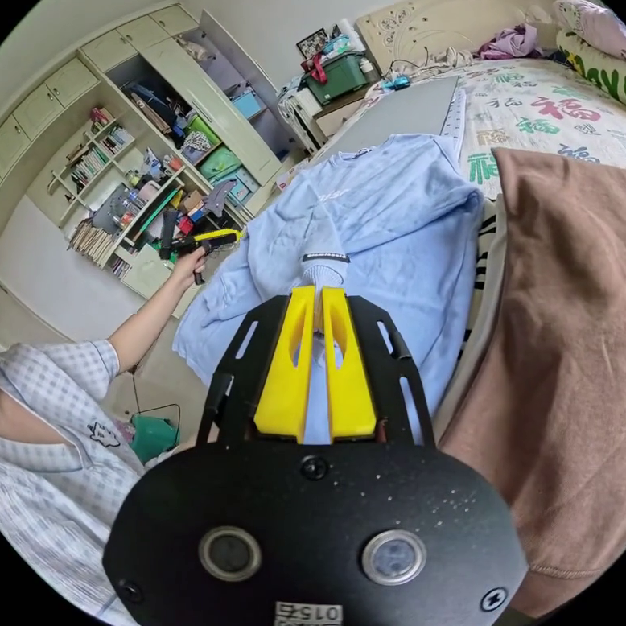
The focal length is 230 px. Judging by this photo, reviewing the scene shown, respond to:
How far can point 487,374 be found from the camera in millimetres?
197

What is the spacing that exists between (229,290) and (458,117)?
1.076 metres

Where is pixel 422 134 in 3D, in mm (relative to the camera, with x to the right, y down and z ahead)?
(404, -639, 607)

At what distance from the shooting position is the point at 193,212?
2783mm

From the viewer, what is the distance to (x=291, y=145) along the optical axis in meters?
3.586

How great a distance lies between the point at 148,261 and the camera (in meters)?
2.494

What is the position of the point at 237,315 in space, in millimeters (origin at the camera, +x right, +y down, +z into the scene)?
(-190, 8, 554)

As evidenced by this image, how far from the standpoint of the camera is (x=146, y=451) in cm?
146.3

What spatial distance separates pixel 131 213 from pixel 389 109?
126.49 inches

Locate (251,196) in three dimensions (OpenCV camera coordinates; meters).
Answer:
(-0.993, -1.844, 3.249)

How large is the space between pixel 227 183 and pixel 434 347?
2.787 meters

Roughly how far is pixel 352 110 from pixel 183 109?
99.43 inches

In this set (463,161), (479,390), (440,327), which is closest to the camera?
(479,390)

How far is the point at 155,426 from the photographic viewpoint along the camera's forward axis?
5.322 feet

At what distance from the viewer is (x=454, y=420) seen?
19.9 cm

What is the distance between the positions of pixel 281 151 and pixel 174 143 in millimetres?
1990

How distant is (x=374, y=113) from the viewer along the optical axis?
1080 mm

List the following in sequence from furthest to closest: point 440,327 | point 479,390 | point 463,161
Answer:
point 463,161
point 440,327
point 479,390

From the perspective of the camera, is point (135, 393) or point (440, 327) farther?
point (135, 393)

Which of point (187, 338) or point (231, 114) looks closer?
point (187, 338)

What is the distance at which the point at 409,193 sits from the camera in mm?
477

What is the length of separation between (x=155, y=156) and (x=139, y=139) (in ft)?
1.347
